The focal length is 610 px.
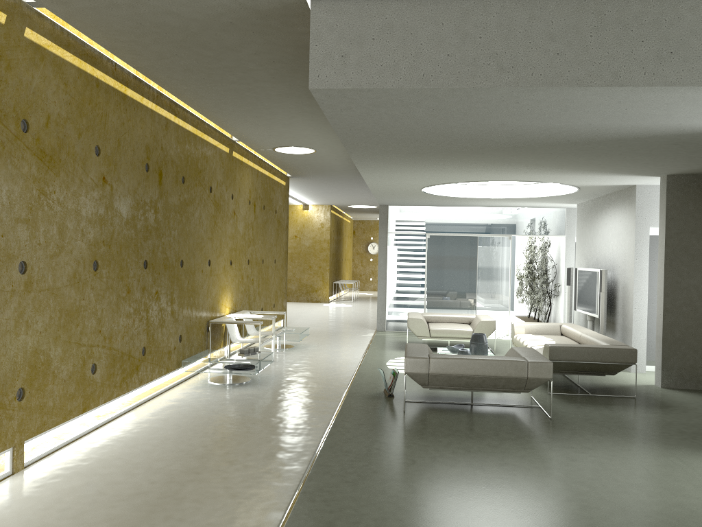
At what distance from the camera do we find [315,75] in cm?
408

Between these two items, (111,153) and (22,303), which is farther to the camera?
(111,153)

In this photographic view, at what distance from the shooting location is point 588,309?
10156mm

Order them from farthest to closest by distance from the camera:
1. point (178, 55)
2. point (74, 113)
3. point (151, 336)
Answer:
point (151, 336)
point (178, 55)
point (74, 113)

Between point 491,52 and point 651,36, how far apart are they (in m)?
1.00

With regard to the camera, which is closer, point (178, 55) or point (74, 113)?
point (74, 113)

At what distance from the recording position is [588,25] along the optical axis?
3.90 m

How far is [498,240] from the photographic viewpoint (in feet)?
42.0

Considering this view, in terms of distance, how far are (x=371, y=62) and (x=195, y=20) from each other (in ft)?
4.77

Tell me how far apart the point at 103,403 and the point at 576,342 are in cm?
634

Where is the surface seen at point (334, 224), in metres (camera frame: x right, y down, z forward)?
(-0.57, -1.38, 21.60)

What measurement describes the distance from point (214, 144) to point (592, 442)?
596 cm

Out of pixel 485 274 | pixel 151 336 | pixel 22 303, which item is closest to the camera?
pixel 22 303

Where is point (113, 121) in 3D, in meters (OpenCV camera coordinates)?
(-2.17, -1.30, 5.55)

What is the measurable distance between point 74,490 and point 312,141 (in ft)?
20.5

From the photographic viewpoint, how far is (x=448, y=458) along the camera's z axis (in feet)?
15.8

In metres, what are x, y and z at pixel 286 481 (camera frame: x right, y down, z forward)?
(-0.45, 1.52, 4.25)

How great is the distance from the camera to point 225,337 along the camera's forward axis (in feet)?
29.8

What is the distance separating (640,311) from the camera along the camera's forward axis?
8.74 m

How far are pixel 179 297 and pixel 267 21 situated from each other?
3.78 metres

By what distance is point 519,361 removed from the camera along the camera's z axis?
20.0ft

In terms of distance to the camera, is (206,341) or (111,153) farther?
(206,341)

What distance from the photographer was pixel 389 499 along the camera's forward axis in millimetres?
3975
